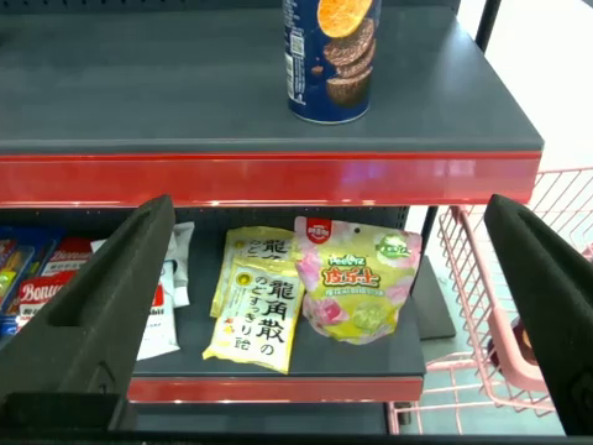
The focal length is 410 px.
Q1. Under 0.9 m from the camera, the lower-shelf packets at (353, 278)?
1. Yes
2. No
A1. 1

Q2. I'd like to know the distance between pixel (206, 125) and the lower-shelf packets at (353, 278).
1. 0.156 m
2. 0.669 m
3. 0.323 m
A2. 3

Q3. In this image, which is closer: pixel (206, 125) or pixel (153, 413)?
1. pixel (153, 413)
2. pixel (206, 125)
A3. 2

